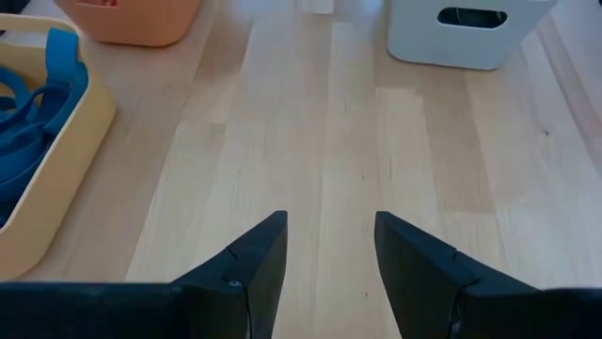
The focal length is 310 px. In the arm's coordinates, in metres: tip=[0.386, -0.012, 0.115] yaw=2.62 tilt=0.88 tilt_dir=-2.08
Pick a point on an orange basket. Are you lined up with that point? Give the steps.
Orange basket: at (143, 23)
Spot straight below the gripper: (321, 287)
Gap right in the picture ≈ -0.174 m
Gap up in the picture ≈ 0.247 m
Picture right, in the arm's axes = (cos(yaw), sin(yaw)) = (cos(2.62), sin(2.62)) = (-0.867, 0.498)
Picture up, in the arm's axes = (-sin(yaw), cos(yaw)) = (-0.498, -0.867)
Move = gap right × picture right + gap up × picture up = -0.174 × (-0.867, 0.498) + 0.247 × (-0.498, -0.867) = (0.028, -0.301) m
New position = tip + move = (0.386, -0.012) + (0.028, -0.301) = (0.414, -0.313) m
Length of the move = √(0.028² + (-0.301)²) = 0.302 m
Lined up (within 0.02 m)? 0.302 ≥ 0.02, so no
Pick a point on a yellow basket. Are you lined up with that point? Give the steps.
Yellow basket: at (28, 231)
Spot straight below the gripper: (321, 287)
Gap right in the picture ≈ -0.199 m
Gap up in the picture ≈ 0.031 m
Picture right, in the arm's axes = (cos(yaw), sin(yaw)) = (cos(2.62), sin(2.62)) = (-0.867, 0.498)
Picture up, in the arm's axes = (-sin(yaw), cos(yaw)) = (-0.498, -0.867)
Move = gap right × picture right + gap up × picture up = -0.199 × (-0.867, 0.498) + 0.031 × (-0.498, -0.867) = (0.157, -0.126) m
New position = tip + move = (0.386, -0.012) + (0.157, -0.126) = (0.543, -0.138) m
Length of the move = √(0.157² + (-0.126)²) = 0.201 m
Lined up (within 0.02 m)? 0.201 ≥ 0.02, so no
